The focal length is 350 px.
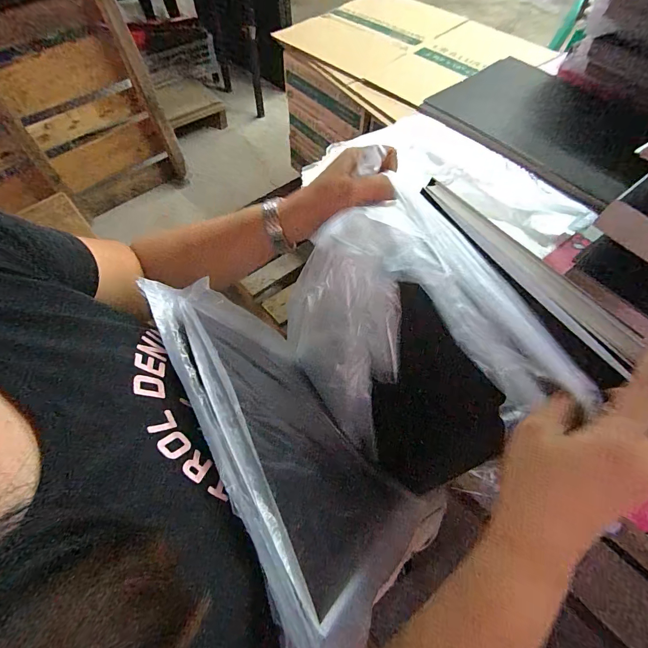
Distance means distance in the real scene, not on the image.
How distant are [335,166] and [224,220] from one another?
0.435ft

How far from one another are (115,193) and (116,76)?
0.434 m

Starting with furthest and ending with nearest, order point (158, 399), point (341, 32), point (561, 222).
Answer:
point (341, 32) > point (561, 222) > point (158, 399)

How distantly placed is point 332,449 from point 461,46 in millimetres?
1223

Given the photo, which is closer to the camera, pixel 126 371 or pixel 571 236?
pixel 126 371

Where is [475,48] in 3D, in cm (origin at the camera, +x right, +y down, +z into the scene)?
(43.5, -79.5, 107.8)

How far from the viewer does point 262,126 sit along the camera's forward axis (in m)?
1.987

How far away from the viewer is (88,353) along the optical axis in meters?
0.237

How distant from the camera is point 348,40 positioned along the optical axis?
1191mm

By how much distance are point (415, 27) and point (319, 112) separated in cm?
40.2

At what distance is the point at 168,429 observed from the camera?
0.826ft

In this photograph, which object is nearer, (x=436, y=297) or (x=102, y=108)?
(x=436, y=297)

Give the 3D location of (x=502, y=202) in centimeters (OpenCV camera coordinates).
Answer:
(24.5, -16.5, 50.8)

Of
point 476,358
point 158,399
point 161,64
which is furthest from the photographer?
point 161,64

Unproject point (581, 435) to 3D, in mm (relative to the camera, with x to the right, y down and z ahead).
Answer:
(158, 70, 224)

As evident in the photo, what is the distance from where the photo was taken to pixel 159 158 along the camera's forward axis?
61.27 inches

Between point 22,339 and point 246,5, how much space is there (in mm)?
1930

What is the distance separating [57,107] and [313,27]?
976 mm

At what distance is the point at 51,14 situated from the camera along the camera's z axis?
1211 mm

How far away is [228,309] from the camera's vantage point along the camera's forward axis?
1.182 feet

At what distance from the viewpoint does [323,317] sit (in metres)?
0.447

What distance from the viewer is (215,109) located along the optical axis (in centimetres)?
183.5

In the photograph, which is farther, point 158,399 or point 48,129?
point 48,129
